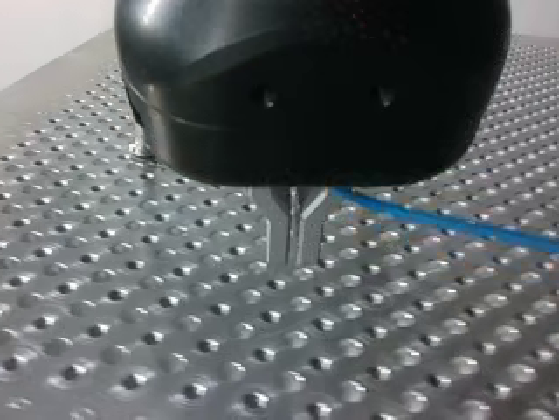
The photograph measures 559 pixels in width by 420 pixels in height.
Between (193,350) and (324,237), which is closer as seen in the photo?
(193,350)

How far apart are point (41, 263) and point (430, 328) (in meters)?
0.158

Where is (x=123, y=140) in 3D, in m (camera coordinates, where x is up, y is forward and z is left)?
(0.043, 0.326, 0.097)

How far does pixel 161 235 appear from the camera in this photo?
0.242 m

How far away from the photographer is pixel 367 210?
280 millimetres

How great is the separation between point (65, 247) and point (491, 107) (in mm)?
356

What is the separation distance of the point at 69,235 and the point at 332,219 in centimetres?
12.6

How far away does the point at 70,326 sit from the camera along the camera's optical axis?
0.186 meters

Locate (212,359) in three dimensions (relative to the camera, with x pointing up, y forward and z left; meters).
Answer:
(-0.051, 0.180, 0.023)

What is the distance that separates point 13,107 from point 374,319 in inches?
11.36

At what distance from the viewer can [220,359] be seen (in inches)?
7.09

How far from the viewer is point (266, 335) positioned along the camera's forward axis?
19.3cm

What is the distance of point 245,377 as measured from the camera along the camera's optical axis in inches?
6.88

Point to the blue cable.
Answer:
(470, 230)

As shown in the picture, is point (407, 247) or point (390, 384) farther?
point (407, 247)

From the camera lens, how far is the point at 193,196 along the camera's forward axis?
0.275 metres

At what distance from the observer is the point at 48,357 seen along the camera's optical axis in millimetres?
173
